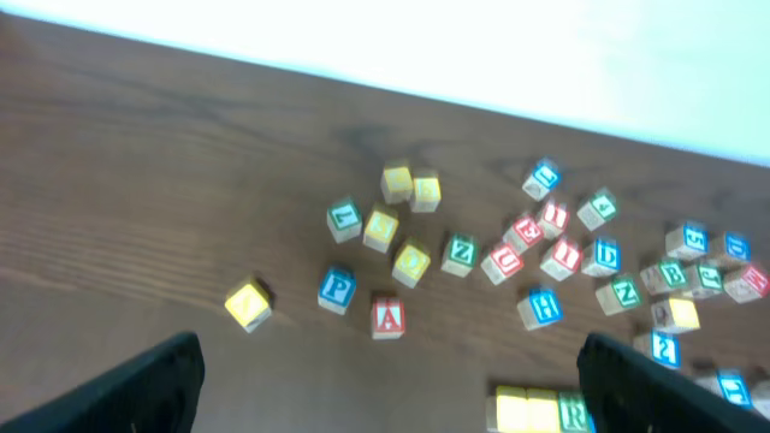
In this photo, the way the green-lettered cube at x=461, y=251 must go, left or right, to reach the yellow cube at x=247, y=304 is left.
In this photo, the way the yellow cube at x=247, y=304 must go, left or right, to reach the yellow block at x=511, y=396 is right.
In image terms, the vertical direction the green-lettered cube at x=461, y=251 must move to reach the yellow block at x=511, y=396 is down.
